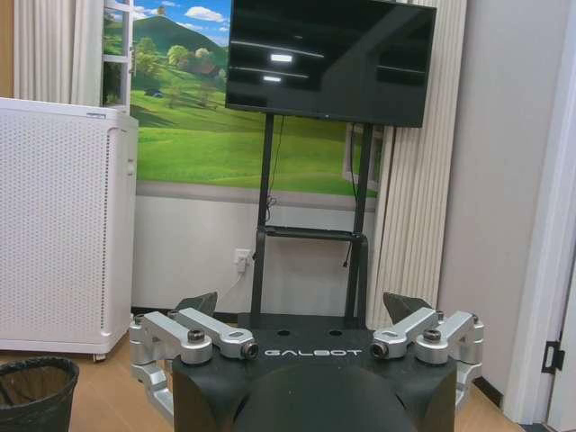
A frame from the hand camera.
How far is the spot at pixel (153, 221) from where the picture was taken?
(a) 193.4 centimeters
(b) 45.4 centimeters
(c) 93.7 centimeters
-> a
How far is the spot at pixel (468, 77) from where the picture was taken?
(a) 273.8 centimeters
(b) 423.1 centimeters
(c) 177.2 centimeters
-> c
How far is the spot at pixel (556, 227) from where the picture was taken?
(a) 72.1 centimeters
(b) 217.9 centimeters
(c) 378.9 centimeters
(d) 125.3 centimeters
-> d
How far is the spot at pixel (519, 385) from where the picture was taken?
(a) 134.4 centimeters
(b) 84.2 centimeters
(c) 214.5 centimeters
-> a
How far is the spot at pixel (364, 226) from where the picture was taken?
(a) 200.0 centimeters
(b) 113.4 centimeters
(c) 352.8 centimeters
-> a
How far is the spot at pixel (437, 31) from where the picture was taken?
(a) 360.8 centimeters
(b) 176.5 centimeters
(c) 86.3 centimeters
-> b
